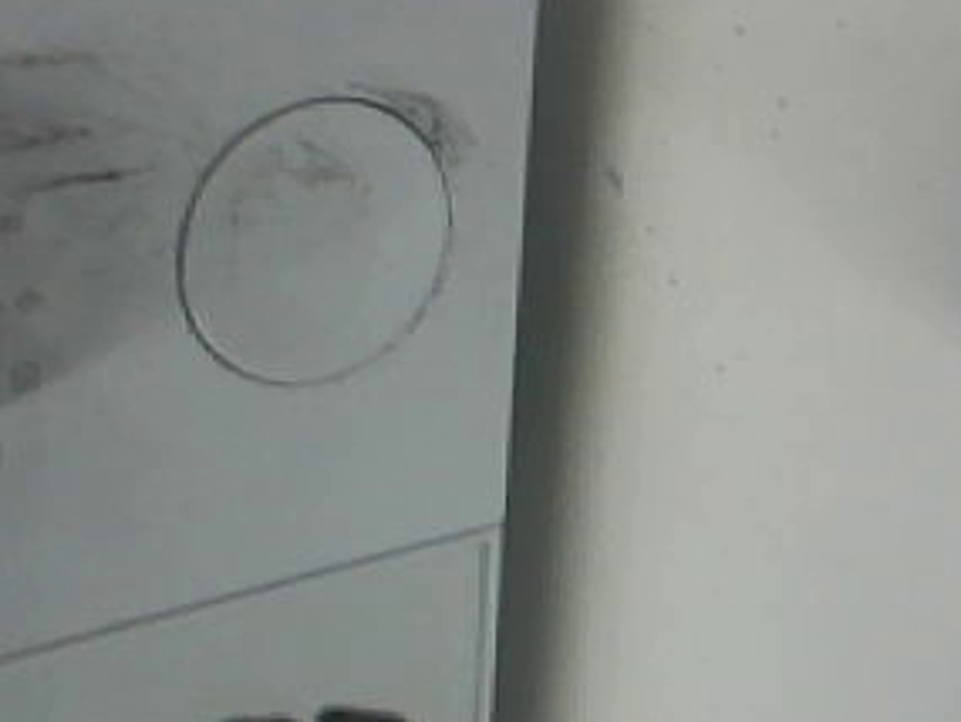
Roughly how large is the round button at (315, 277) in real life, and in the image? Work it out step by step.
Actual size ≈ 3.5 cm
Edge pixels: (315, 99), (315, 382)
Apparent size = 382 − 99 = 283 px
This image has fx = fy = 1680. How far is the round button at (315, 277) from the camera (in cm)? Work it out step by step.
Distance = focal length × actual size / apparent size = 1680 × 3.5 / 283 = 20.8 cm
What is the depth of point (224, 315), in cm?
19.6
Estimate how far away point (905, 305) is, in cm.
17.1
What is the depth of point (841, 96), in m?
0.175
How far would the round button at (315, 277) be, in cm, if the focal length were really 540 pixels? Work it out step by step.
Distance = focal length × actual size / apparent size = 540 × 3.5 / 283 = 6.7 cm
